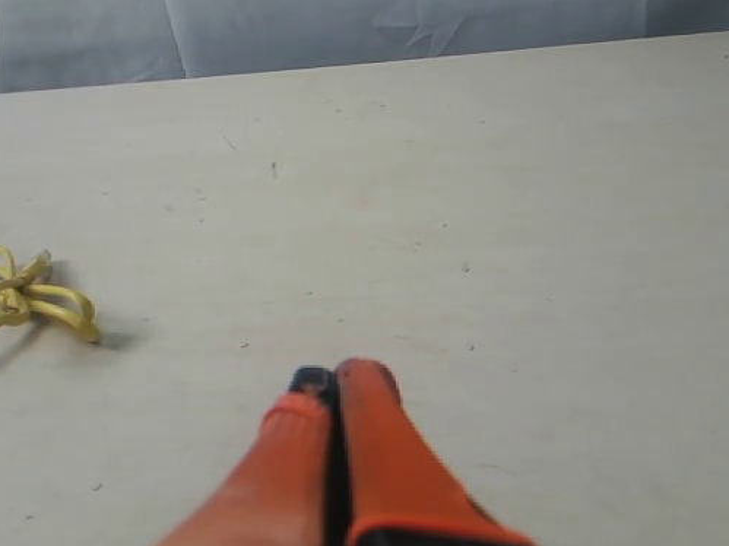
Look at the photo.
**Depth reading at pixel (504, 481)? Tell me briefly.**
It's roughly 30.8 cm from the lens.

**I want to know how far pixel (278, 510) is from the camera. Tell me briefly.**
Close to 7.6 cm.

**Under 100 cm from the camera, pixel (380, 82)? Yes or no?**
yes

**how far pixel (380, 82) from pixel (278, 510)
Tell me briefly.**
That's roughly 58.9 cm.

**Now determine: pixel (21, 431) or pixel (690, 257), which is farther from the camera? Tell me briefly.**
Pixel (690, 257) lies farther out.

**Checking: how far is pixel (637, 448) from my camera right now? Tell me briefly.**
The camera is 31.5 cm from pixel (637, 448).

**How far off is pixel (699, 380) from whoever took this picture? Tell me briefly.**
Close to 34.2 cm.

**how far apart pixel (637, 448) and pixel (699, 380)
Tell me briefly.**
Straight line: 5.3 cm.

